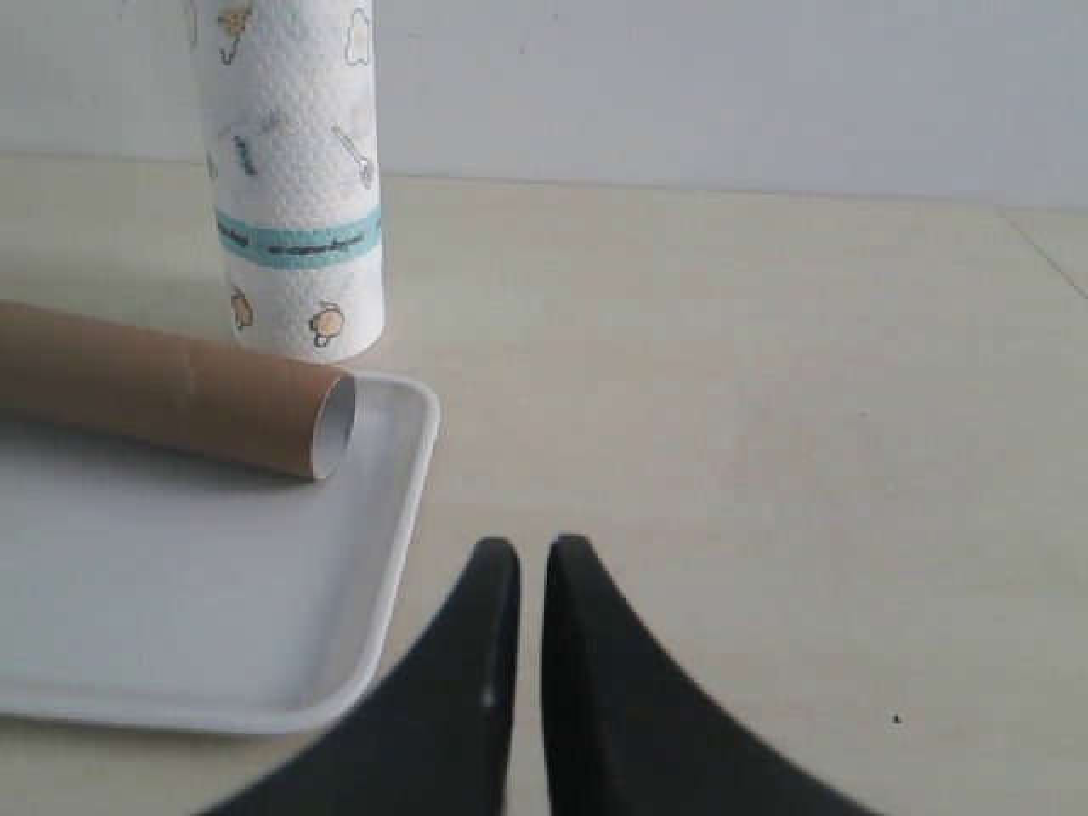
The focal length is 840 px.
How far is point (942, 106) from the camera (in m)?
0.620
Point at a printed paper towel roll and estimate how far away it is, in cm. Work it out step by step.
Location: (284, 67)
Edge pixels: (211, 183), (377, 175)
Span in pixels = √((377 - 211)² + (183 - 175)²) = 166 px
Real span ≈ 7.8 cm
Distance from the camera = focal length × real span / span in pixels = 840 × 7.8 / 166 = 39.5 cm
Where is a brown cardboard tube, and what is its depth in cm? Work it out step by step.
Location: (164, 390)
Edge pixels: (160, 445), (182, 336)
Span in pixels = √((182 - 160)² + (445 - 336)²) = 111 px
Real span ≈ 4.8 cm
Distance from the camera = focal length × real span / span in pixels = 840 × 4.8 / 111 = 36.3 cm
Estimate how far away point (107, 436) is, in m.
0.393
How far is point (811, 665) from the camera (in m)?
0.309
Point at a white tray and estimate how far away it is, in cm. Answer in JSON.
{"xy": [191, 594], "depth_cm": 32.2}
